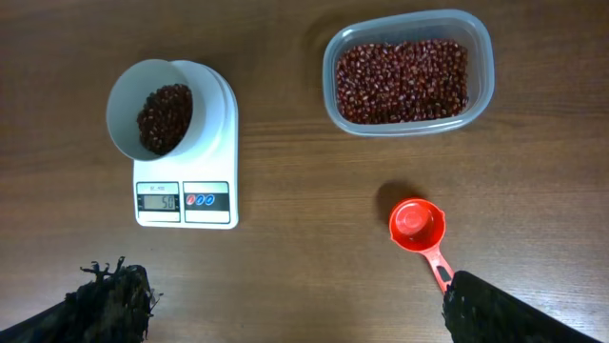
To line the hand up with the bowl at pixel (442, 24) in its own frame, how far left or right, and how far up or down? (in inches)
To center the bowl at pixel (442, 24) on the tool axis, the gripper moves 5.5 in to the right and 3.0 in up.
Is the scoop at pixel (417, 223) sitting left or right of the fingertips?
The answer is right.
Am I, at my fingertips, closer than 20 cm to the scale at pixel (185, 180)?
no
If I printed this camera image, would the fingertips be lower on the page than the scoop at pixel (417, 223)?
Yes.
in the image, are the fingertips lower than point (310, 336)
No.
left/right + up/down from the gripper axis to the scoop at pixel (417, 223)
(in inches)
Move the gripper 5.1 in to the right and 5.1 in down.
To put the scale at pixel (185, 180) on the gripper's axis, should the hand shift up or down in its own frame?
To aim directly at the scale at pixel (185, 180), the end effector must shift, in its own frame, down.
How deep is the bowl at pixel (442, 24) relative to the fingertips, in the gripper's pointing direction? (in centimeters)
About 27.0 cm along the axis.
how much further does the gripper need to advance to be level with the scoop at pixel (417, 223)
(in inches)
Around 8.9 in to go.
